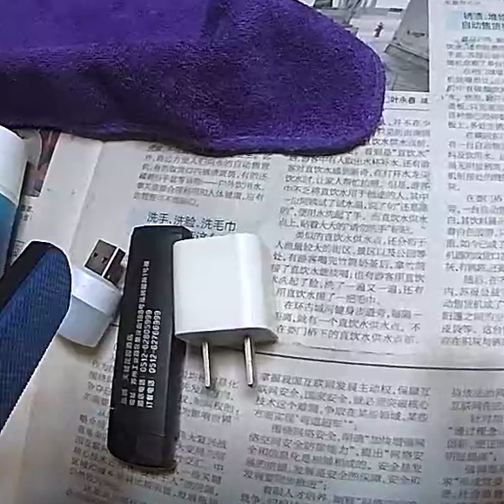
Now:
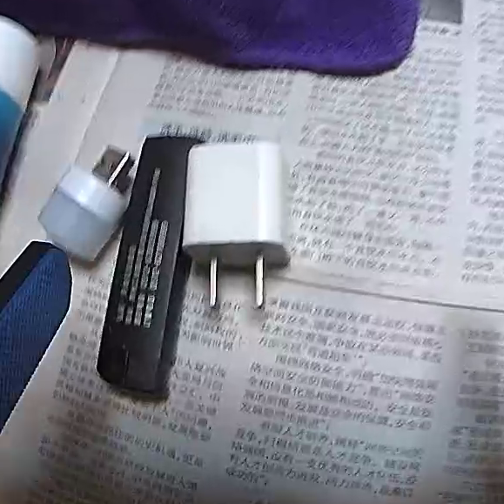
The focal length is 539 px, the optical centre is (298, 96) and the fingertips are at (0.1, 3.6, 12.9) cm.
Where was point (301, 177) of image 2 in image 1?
[282, 257]
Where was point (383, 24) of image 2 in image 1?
[351, 101]
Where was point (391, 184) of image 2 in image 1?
[368, 257]
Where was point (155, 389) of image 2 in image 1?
[162, 462]
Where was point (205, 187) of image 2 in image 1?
[191, 280]
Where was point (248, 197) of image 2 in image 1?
[231, 286]
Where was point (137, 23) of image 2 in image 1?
[115, 117]
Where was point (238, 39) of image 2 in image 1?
[212, 128]
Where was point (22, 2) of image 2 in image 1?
[4, 99]
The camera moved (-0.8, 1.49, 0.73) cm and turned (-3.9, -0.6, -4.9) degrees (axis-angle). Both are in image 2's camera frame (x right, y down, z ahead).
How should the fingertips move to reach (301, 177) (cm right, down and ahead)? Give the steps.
Same point in image 1: (282, 257)
Lens distortion: too large to triangulate
Depth by eye: about 16.5 cm
Right of the camera = (x - centre x) * depth / focal length = (301 - 298) * 16.5 / 539 = 0.1 cm
Down from the camera = (y - centre y) * depth / focal length = (177 - 96) * 16.5 / 539 = 2.5 cm
From the fingertips = (right, down, depth) - fingertips = (0.1, 2.5, 16.5) - (0.1, 3.6, 12.9) = (0.0, -1.1, 3.6) cm
Would closing now pinch that exact spot? no
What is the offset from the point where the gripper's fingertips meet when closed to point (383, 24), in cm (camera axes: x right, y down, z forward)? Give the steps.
Same point in image 1: (351, 101)
Lens distortion: small
With the camera's turn undone = (351, 101) rotated by (3.9, 0.6, 4.9) degrees = (358, 69)
Disparity in y = 69 - 24 = 45 px
Pixels from centre = 69 - 96 = -27 px
Depth = (focal length * move down - pixels from centre * move ahead) / disparity = (539 * 1.49 - (-27) * 0.73) / 45 = (803.11 - (-19.71)) / 45 = 822.82 / 45 = 18.3 cm
Right of the camera = (x - centre x) * depth / focal length = (383 - 298) * 18.3 / 539 = 2.9 cm
Down from the camera = (y - centre y) * depth / focal length = (24 - 96) * 18.3 / 539 = -2.4 cm
From the fingertips = (right, down, depth) - fingertips = (2.9, -2.4, 18.3) - (0.1, 3.6, 12.9) = (2.8, -6.0, 5.4) cm
Would closing now pinch that exact spot? no
